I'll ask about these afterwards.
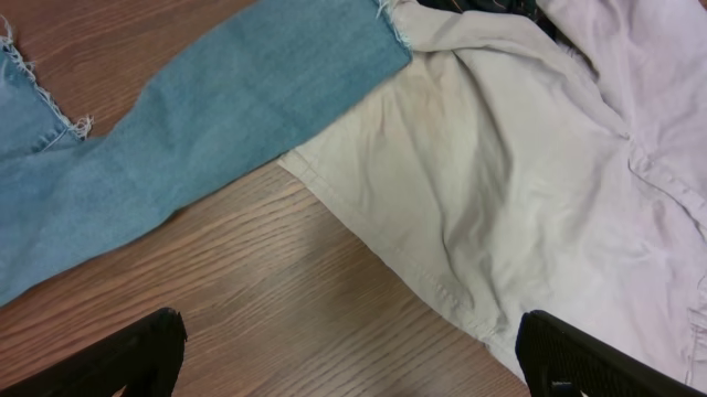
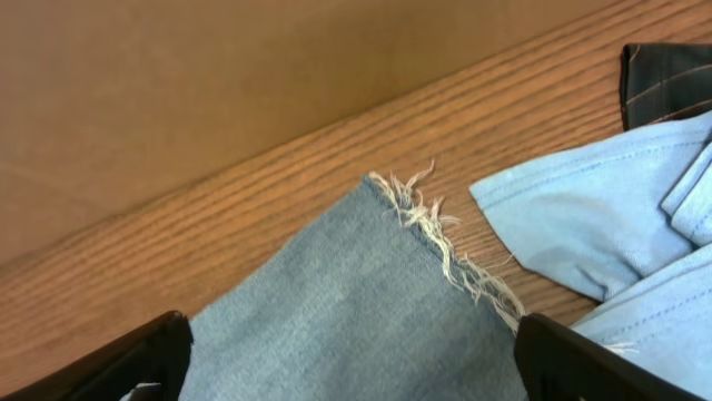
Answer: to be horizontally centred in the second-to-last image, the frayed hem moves right.
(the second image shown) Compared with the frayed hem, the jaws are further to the left in the image.
